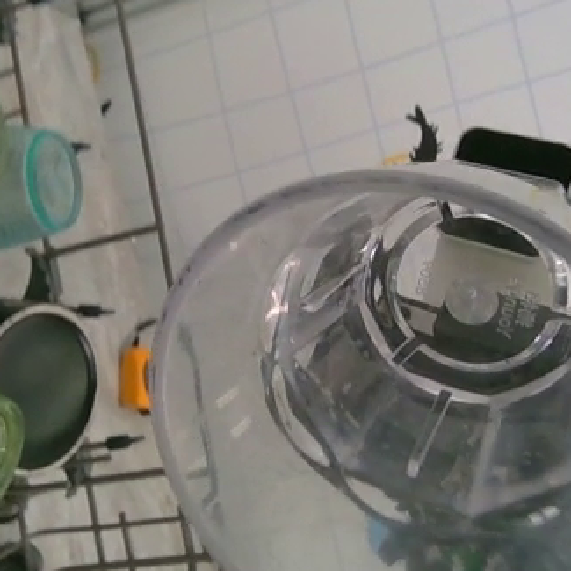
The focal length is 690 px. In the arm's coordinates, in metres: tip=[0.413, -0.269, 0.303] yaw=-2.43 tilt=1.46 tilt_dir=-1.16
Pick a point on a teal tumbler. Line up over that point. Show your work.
Teal tumbler: at (39, 187)
Going straight down, the gripper lands: left of the image
Offset right in the image ≈ 0.083 m
Offset up in the image ≈ 0.214 m
Image right, in the arm's axes = (cos(yaw), sin(yaw)) = (cos(-2.43), sin(-2.43)) = (-0.757, -0.653)
Image up, in the arm's axes = (-sin(yaw), cos(yaw)) = (0.653, -0.757)
Move = offset right × image right + offset up × image up = 0.083 × (-0.757, -0.653) + 0.214 × (0.653, -0.757) = (0.077, -0.216) m
Goal = tip + move = (0.413, -0.269) + (0.077, -0.216) = (0.490, -0.485) m
Length of the move = √(0.077² + (-0.216)²) = 0.229 m
Lined up before the move (within 0.02 m)? 0.229 ≥ 0.02, so no
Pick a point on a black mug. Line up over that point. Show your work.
Black mug: at (39, 383)
Going straight down, the gripper lands: left of the image
Offset right in the image ≈ 0.134 m
Offset up in the image ≈ 0.135 m
Image right, in the arm's axes = (cos(yaw), sin(yaw)) = (cos(-2.43), sin(-2.43)) = (-0.757, -0.653)
Image up, in the arm's axes = (-sin(yaw), cos(yaw)) = (0.653, -0.757)
Move = offset right × image right + offset up × image up = 0.134 × (-0.757, -0.653) + 0.135 × (0.653, -0.757) = (-0.013, -0.190) m
Goal = tip + move = (0.413, -0.269) + (-0.013, -0.190) = (0.400, -0.459) m
Length of the move = √((-0.013)² + (-0.190)²) = 0.190 m
Lined up before the move (within 0.02 m)? 0.190 ≥ 0.02, so no
